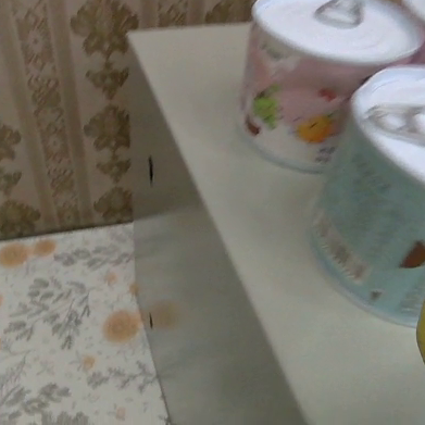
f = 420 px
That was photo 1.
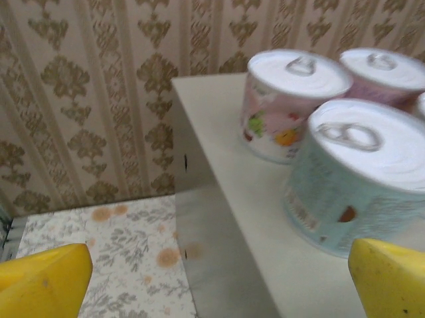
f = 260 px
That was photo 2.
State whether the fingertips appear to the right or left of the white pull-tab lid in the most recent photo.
left
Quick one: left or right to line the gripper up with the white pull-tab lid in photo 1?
right
